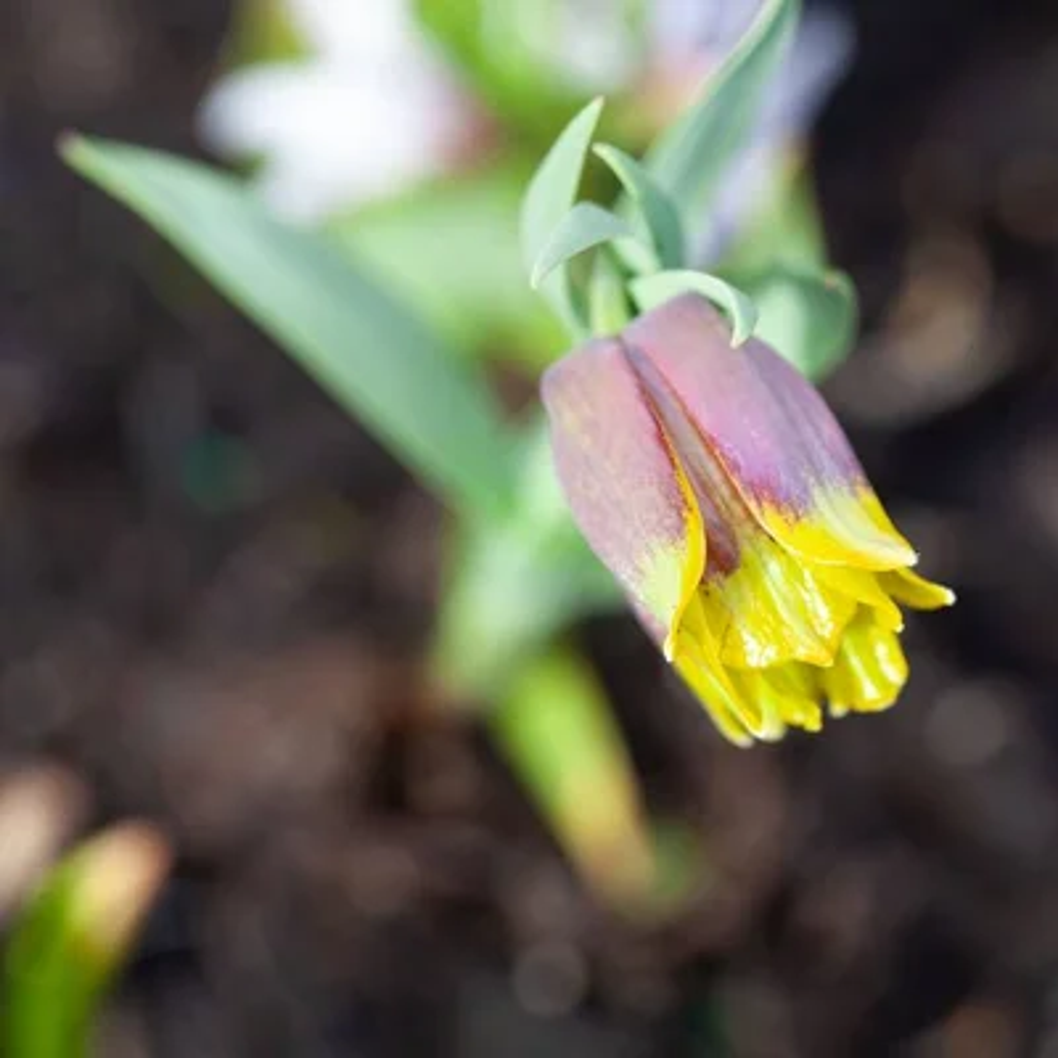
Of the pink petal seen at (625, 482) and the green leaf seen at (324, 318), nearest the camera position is the pink petal.
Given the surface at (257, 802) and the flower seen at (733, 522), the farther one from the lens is the surface at (257, 802).
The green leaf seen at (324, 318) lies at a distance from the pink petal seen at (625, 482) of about 3.8 centimetres.
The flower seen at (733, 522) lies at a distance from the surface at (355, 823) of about 12.1 centimetres.
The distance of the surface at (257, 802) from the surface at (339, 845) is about 1.0 centimetres.
